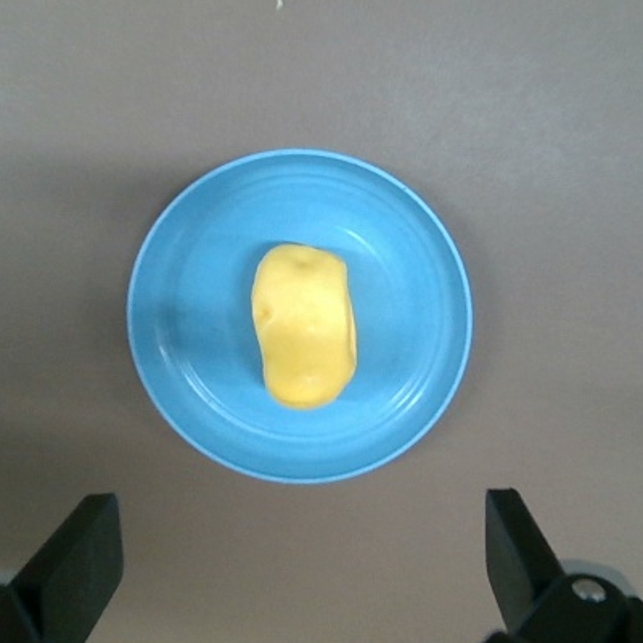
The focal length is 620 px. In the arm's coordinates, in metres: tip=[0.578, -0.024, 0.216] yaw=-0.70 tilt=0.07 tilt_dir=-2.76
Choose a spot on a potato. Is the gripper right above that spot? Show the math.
Potato: pixel (299, 327)
Where the gripper would land: (329, 341)
Gap right in the picture ≈ -0.015 m
Gap up in the picture ≈ 0.008 m
Picture right, in the arm's axes = (cos(yaw), sin(yaw)) = (cos(-0.70), sin(-0.70)) = (0.765, -0.644)
Picture up, in the arm's axes = (-sin(yaw), cos(yaw)) = (0.644, 0.765)
Move = gap right · picture right + gap up · picture up = -0.015 · (0.765, -0.644) + 0.008 · (0.644, 0.765) = (-0.006, 0.016) m
Goal = tip + move = (0.578, -0.024) + (-0.006, 0.016) = (0.572, -0.008) m
Distance to move = √((-0.006)² + 0.016²) = 0.017 m
Lined up (within 0.02 m)? 0.017 < 0.02, so yes
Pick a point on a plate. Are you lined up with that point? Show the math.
Plate: pixel (195, 323)
Where the gripper would land: (329, 341)
Gap right in the picture ≈ -0.081 m
Gap up in the picture ≈ -0.002 m
Picture right, in the arm's axes = (cos(yaw), sin(yaw)) = (cos(-0.70), sin(-0.70)) = (0.765, -0.644)
Picture up, in the arm's axes = (-sin(yaw), cos(yaw)) = (0.644, 0.765)
Move = gap right · picture right + gap up · picture up = -0.081 · (0.765, -0.644) + (-0.002) · (0.644, 0.765) = (-0.063, 0.051) m
Goal = tip + move = (0.578, -0.024) + (-0.063, 0.051) = (0.515, 0.027) m
Distance to move = √((-0.063)² + 0.051²) = 0.081 m
Lined up (within 0.02 m)? 0.081 ≥ 0.02, so no
